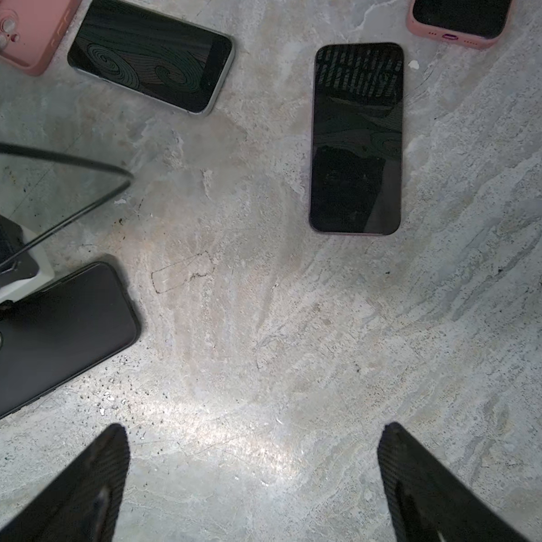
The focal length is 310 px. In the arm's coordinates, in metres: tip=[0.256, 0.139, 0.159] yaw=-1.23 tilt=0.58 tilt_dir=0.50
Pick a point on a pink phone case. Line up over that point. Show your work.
Pink phone case: pixel (21, 30)
Spot straight below the gripper: (269, 354)
Offset right in the picture ≈ -0.236 m
Offset up in the picture ≈ 0.284 m
Picture right, in the arm's axes = (cos(yaw), sin(yaw)) = (cos(-1.23), sin(-1.23)) = (0.334, -0.942)
Picture up, in the arm's axes = (-sin(yaw), cos(yaw)) = (0.942, 0.334)
Move = offset right × picture right + offset up × picture up = -0.236 × (0.334, -0.942) + 0.284 × (0.942, 0.334) = (0.189, 0.317) m
New position = tip + move = (0.256, 0.139) + (0.189, 0.317) = (0.445, 0.456) m
Distance to move = √(0.189² + 0.317²) = 0.369 m
Lined up before the move (within 0.02 m)? 0.369 ≥ 0.02, so no
